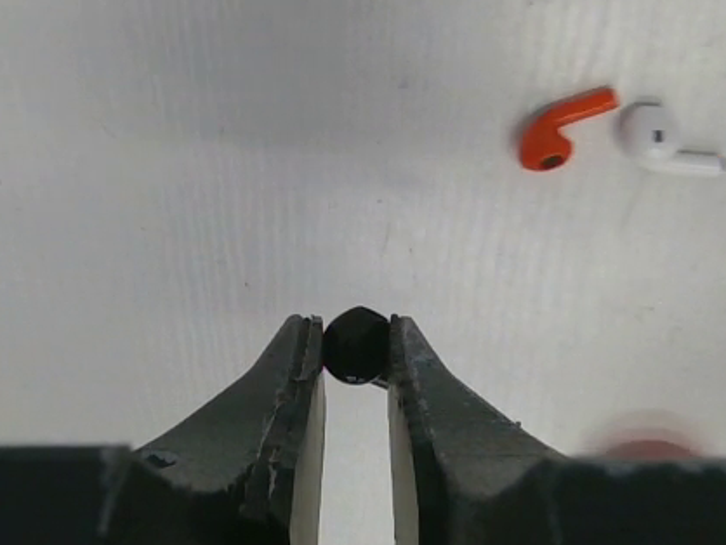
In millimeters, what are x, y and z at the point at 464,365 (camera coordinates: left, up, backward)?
(-35, -31, -234)

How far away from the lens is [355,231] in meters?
0.215

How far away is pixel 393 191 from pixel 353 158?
0.052 ft

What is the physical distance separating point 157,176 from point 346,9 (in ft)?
0.255

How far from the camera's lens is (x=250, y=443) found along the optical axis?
3.14 inches

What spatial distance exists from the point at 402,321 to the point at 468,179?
81 mm

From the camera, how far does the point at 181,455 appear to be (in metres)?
0.075

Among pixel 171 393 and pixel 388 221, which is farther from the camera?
pixel 171 393

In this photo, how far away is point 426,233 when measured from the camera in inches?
8.43

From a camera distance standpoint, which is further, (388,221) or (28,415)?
(28,415)

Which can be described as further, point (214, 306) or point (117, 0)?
point (214, 306)

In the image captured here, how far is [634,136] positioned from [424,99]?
6.1 cm

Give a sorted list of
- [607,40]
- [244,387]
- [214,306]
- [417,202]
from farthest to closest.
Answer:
[214,306], [417,202], [607,40], [244,387]

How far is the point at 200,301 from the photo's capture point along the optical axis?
23.0 centimetres

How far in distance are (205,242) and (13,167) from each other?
65mm

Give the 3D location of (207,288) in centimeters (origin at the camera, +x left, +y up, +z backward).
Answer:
(5.2, -0.5, -22.7)

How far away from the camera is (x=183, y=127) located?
8.04 inches

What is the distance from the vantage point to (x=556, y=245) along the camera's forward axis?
21.3 centimetres

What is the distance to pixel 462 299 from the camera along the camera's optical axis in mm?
223

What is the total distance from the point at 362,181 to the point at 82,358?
121 mm

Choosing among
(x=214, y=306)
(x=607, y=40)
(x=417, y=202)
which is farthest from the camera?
(x=214, y=306)

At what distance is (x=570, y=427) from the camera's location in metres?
0.242

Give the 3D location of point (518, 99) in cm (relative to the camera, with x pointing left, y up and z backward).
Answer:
(-4.5, 5.0, -19.5)
